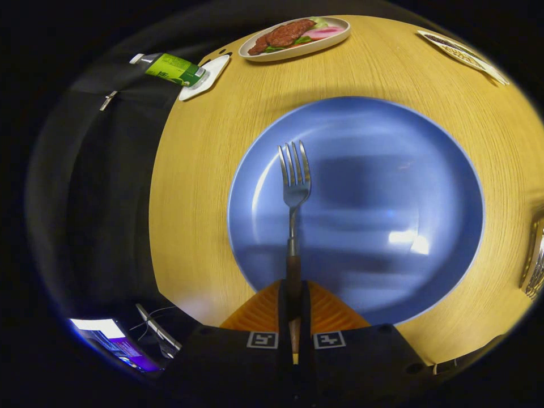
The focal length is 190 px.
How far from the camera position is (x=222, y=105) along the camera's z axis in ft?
0.811

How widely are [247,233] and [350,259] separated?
9.4cm

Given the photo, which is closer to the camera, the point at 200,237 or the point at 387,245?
the point at 387,245

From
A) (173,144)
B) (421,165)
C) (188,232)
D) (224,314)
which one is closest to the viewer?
(421,165)

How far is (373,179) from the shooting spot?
12.6 centimetres

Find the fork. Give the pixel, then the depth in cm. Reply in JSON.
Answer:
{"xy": [294, 186], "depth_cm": 15.5}

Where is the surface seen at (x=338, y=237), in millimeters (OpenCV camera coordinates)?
(52, 30, 136)

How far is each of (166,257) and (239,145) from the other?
0.886 feet

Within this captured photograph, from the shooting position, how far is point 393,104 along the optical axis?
9.6 cm

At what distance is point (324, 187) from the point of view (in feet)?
0.478

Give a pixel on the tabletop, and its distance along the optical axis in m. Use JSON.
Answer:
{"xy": [201, 186], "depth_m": 0.246}

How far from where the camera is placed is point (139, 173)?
58.2cm

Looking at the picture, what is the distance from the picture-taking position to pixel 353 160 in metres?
0.134

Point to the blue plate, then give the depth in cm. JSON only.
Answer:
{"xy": [411, 170], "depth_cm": 10.8}

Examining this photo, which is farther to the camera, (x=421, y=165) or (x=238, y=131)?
(x=238, y=131)

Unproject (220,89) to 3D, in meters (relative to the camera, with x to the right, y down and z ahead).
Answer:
(-0.099, -0.231, 0.262)

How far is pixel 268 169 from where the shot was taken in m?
0.168

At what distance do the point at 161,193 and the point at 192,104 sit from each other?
8.47 inches

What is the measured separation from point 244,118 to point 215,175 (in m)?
0.093

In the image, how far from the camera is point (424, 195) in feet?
0.334
